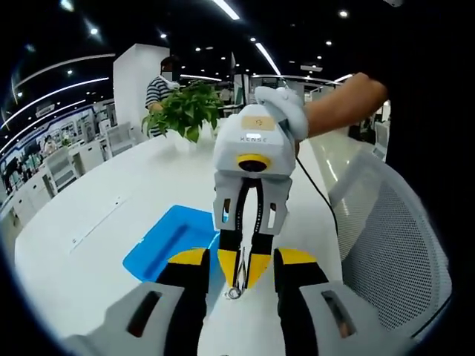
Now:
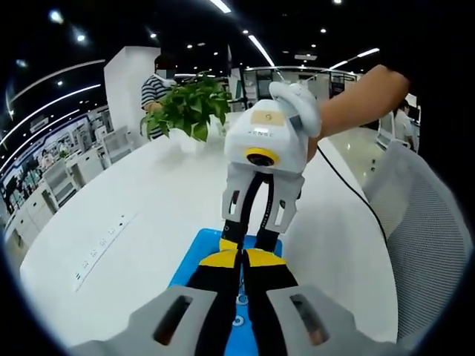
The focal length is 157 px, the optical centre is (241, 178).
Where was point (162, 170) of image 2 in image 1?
[157, 164]
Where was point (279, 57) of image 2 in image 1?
[285, 66]
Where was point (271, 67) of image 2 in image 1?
[277, 76]
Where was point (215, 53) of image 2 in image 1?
[223, 58]
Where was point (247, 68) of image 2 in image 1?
[253, 75]
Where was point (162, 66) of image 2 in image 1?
[168, 68]
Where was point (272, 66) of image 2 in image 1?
[278, 75]
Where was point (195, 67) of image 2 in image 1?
[202, 70]
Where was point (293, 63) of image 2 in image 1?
[299, 73]
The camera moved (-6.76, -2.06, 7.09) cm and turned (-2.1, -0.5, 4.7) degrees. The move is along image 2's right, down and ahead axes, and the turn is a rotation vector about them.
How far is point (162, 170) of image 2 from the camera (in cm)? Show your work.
Match in image 1: (157, 164)
Lens distortion: too large to triangulate
Estimated depth ≈ 54.9 cm
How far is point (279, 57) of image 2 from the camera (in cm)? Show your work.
Match in image 1: (285, 66)
Lens distortion: too large to triangulate
Estimated depth ≈ 422.9 cm
